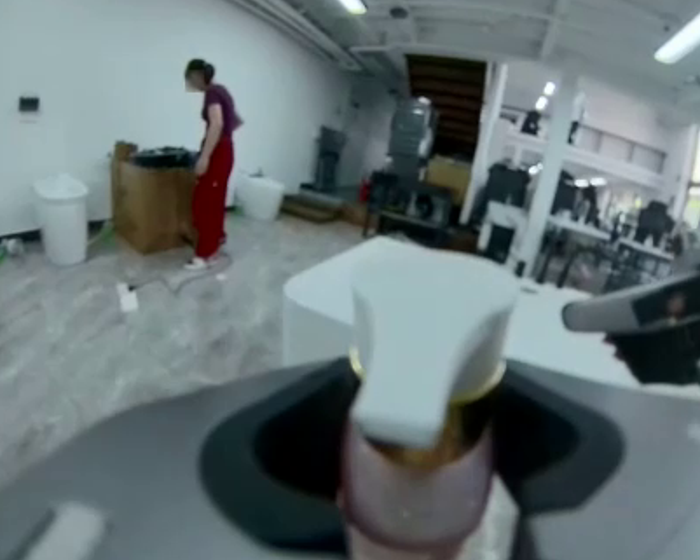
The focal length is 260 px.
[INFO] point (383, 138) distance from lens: 4866 mm
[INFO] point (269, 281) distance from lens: 1872 mm
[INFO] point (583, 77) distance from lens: 1675 mm
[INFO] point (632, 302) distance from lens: 106 mm
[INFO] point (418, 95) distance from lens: 3483 mm
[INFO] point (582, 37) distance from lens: 1279 mm
